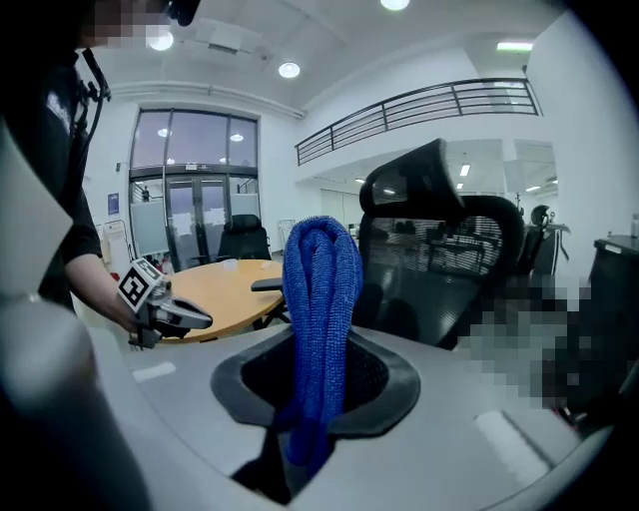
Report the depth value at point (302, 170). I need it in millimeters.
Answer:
approx. 4678 millimeters
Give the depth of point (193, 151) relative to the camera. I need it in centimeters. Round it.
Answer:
approx. 291 centimeters
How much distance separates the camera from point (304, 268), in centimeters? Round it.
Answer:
approx. 10 centimeters
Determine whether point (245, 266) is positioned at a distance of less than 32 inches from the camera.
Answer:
no
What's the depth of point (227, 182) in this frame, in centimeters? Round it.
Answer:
approx. 373 centimeters
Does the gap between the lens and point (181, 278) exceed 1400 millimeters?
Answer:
no
